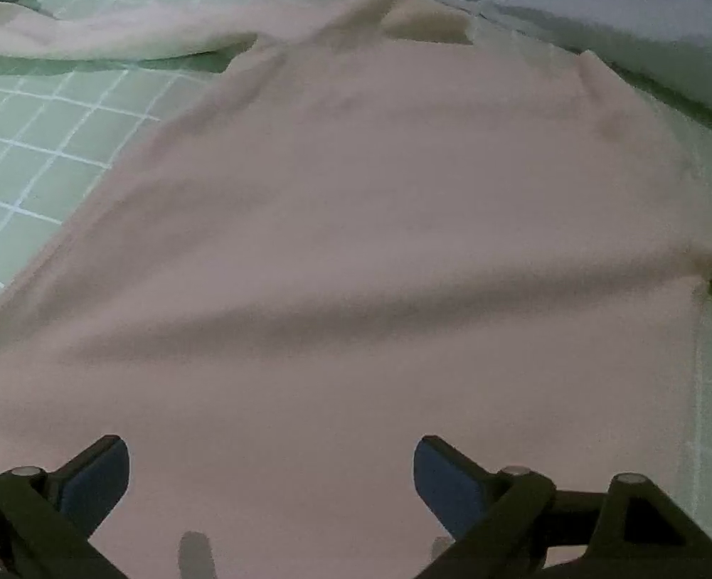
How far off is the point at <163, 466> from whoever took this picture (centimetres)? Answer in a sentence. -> The point at <163, 466> lies at roughly 20.0 centimetres from the camera.
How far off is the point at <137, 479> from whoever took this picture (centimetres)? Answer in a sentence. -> The point at <137, 479> lies at roughly 19.5 centimetres from the camera.
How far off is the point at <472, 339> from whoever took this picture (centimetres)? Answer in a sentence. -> The point at <472, 339> lies at roughly 25.6 centimetres from the camera.
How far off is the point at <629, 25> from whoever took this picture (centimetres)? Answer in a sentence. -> The point at <629, 25> lies at roughly 39.9 centimetres from the camera.
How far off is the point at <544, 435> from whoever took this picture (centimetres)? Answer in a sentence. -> The point at <544, 435> lies at roughly 23.7 centimetres from the camera.
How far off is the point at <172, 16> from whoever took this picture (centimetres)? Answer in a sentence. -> The point at <172, 16> lies at roughly 33.9 centimetres from the camera.
